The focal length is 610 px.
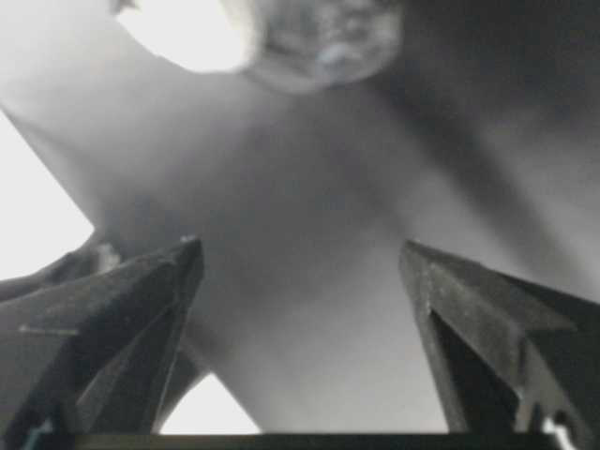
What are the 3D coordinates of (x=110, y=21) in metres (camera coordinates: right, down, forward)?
(-0.142, -0.163, 0.464)

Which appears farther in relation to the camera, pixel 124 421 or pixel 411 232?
pixel 411 232

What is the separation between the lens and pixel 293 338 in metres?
0.497

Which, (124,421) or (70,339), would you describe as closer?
(70,339)

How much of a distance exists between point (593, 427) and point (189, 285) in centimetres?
9.6

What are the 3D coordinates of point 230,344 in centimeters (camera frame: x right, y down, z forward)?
(-5.7, 9.5, 52.6)

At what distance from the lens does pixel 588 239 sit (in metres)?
0.378

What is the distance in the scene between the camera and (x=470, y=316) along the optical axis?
0.108m

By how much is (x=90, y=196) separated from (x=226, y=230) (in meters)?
0.136

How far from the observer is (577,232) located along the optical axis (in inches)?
14.93

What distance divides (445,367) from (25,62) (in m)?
0.496

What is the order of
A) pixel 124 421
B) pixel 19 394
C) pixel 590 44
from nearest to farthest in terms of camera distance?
1. pixel 19 394
2. pixel 124 421
3. pixel 590 44

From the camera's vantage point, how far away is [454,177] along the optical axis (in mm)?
399

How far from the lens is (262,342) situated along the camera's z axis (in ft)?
1.675

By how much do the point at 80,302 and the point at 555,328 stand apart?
2.97 inches

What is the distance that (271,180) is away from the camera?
454 millimetres

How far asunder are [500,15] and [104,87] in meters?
0.303

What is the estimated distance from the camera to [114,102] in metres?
0.488

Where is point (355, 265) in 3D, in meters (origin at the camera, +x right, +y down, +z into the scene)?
(0.044, 0.023, 0.450)

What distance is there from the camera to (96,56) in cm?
48.0

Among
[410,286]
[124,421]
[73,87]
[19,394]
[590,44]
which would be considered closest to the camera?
[19,394]

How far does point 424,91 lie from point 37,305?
33.0 centimetres
